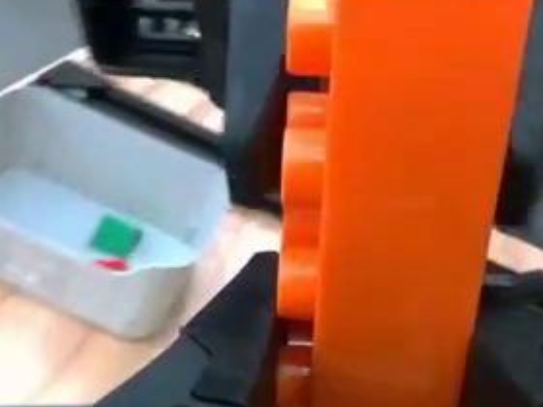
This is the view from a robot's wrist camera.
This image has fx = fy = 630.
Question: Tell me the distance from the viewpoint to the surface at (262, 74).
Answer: 3.9 inches

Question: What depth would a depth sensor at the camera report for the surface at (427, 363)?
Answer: 3.1 inches

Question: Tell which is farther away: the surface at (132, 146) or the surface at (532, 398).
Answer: the surface at (132, 146)

